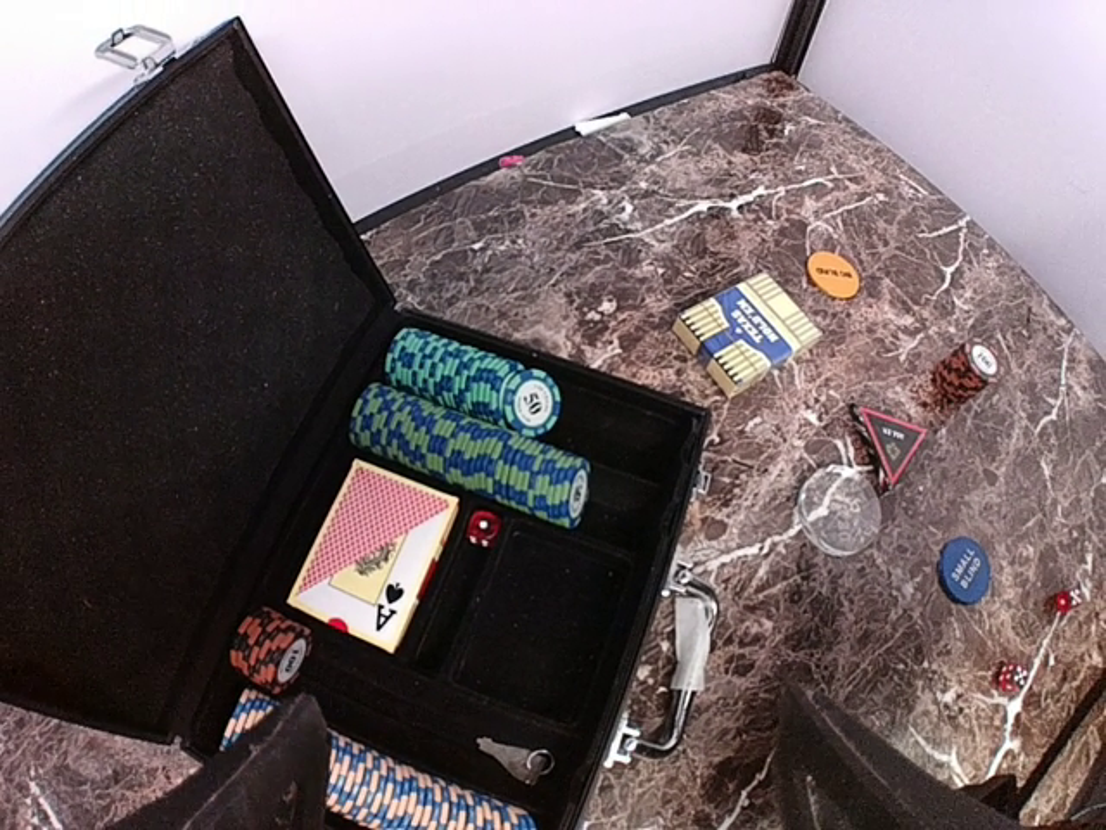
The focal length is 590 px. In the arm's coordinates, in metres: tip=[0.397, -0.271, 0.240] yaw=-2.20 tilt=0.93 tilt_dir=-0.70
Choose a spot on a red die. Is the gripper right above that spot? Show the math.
Red die: at (1011, 675)
Spot straight below the gripper: (517, 724)
Error right in the picture: about 0.334 m
Error up in the picture: about -0.015 m, after correcting for the viewing angle (in raw pixels, the point is above the landing spot)
Picture right, in the arm's axes = (cos(yaw), sin(yaw)) = (cos(-2.20), sin(-2.20)) = (-0.589, -0.808)
Picture up, in the arm's axes = (-sin(yaw), cos(yaw)) = (0.808, -0.589)
Move = error right * picture right + error up * picture up = 0.334 * (-0.589, -0.808) + (-0.015) * (0.808, -0.589) = (-0.209, -0.261) m
New position = tip + move = (0.397, -0.271) + (-0.209, -0.261) = (0.188, -0.532) m
Distance to move = sqrt((-0.209)^2 + (-0.261)^2) = 0.334 m
Lined up (within 0.02 m)? 0.334 >= 0.02, so no
